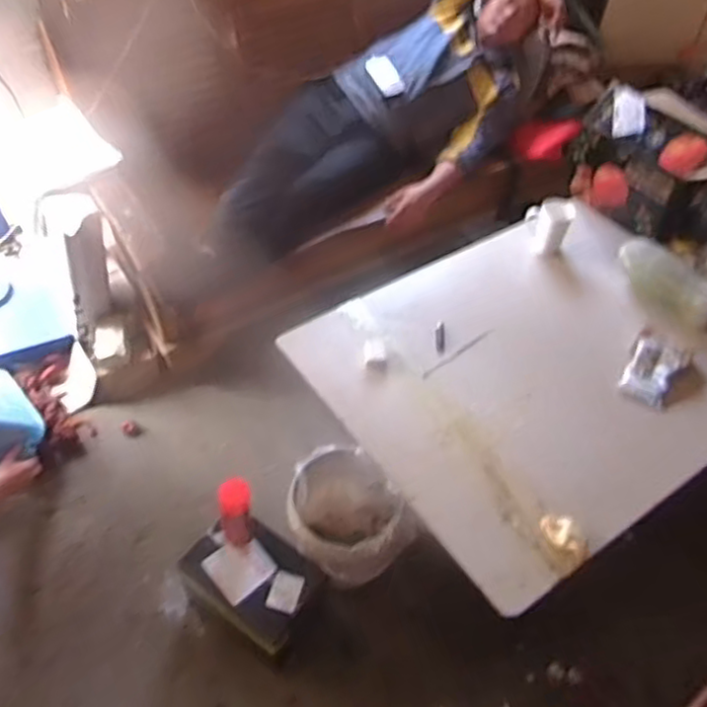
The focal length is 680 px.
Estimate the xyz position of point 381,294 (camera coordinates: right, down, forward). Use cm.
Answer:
(6.5, -13.5, 156.6)

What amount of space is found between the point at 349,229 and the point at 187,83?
64.4cm

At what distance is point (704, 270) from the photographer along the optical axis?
1802 millimetres

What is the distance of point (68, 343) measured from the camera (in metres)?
2.007

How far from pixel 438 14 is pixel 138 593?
1903 millimetres

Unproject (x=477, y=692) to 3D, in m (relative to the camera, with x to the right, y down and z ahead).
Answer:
(0.268, 0.734, 1.471)

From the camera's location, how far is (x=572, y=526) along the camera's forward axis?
1.268m

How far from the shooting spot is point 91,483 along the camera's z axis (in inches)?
69.34

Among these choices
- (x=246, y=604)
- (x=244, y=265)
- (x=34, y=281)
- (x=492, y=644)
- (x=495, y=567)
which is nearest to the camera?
(x=495, y=567)

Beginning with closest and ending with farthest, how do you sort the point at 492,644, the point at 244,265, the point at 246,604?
the point at 246,604 < the point at 492,644 < the point at 244,265

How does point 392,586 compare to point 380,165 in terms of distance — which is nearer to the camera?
point 392,586

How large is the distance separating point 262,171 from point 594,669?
1504 millimetres

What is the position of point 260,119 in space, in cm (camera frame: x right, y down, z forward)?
(-29.4, -73.6, 214.2)

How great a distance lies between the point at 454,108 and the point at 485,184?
27.4 centimetres

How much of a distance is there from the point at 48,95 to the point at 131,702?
1587mm

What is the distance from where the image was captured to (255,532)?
1479mm

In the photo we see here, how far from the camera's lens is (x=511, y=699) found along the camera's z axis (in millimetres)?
1489

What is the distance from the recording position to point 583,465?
1454 millimetres

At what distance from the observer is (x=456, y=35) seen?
7.031ft

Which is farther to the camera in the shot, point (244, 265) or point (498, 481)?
point (244, 265)

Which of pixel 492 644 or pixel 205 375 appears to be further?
pixel 205 375

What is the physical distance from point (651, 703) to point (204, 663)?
1012mm

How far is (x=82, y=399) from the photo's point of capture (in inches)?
74.03
